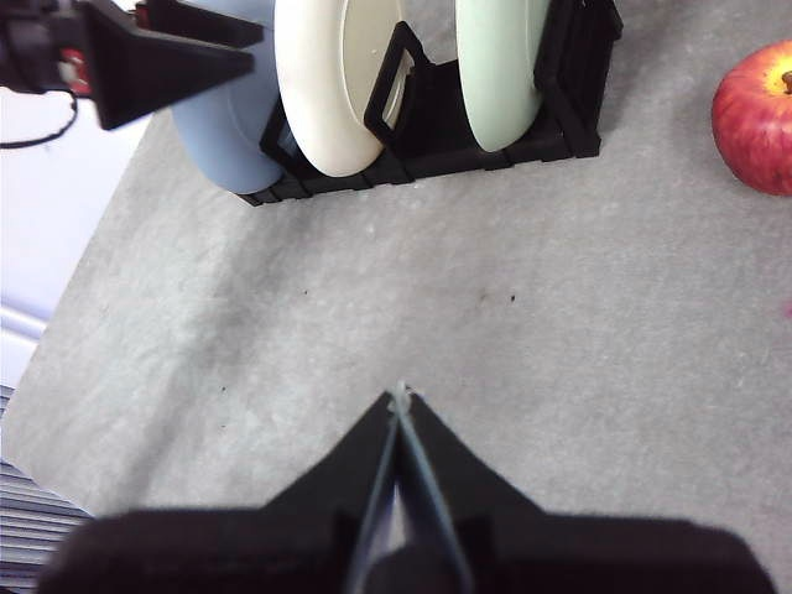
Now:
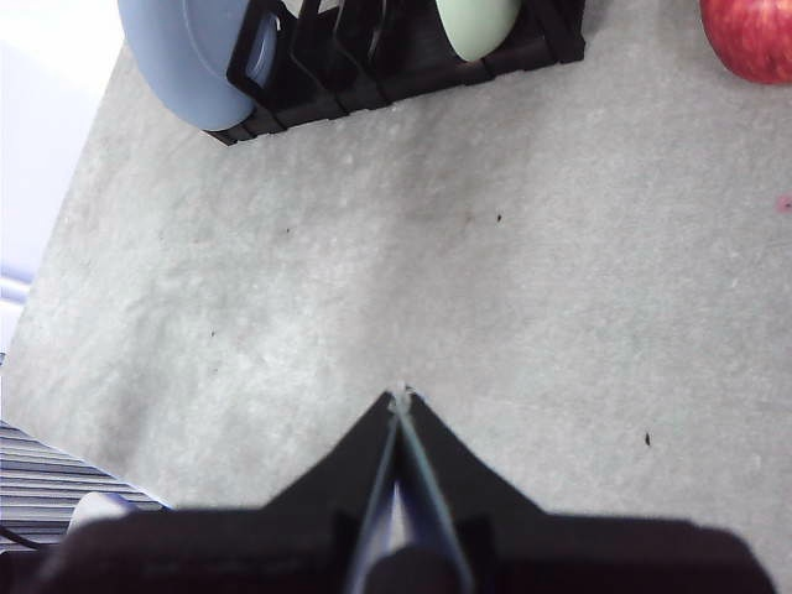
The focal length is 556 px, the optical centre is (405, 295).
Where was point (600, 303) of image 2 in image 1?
[609, 392]
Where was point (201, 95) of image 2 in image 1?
[234, 161]
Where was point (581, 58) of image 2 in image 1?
[596, 154]
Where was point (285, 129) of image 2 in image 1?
[310, 195]
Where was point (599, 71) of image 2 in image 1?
[614, 167]
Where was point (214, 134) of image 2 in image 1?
[241, 196]
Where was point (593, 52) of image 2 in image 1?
[608, 149]
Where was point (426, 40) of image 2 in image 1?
[450, 125]
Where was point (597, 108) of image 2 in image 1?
[610, 202]
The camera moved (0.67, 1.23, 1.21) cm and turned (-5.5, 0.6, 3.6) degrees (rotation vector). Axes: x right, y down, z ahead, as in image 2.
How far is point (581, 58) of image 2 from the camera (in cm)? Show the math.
In image 1: (596, 154)
Lens distortion: small
With the camera's turn undone = (596, 154) rotated by (5.5, -0.6, -3.6) degrees = (584, 84)
Parallax in y = 84 - 58 = 26 px
Pixels from centre = 84 - 295 = -211 px
Depth = (focal length · move down - pixels from centre · move ahead) / parallax = (556 · 1.23 - (-211) · 1.21) / 26 = (683.88 - (-255.31)) / 26 = 939.19 / 26 = 36.1 cm
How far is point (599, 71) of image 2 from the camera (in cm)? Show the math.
In image 1: (614, 167)
Lens distortion: small
With the camera's turn undone = (614, 167) rotated by (5.5, -0.6, -3.6) degrees = (603, 97)
Parallax in y = 97 - 71 = 26 px
Pixels from centre = 97 - 295 = -198 px
Depth = (focal length · move down - pixels from centre · move ahead) / parallax = (556 · 1.23 - (-198) · 1.21) / 26 = (683.88 - (-239.58)) / 26 = 923.46 / 26 = 35.5 cm
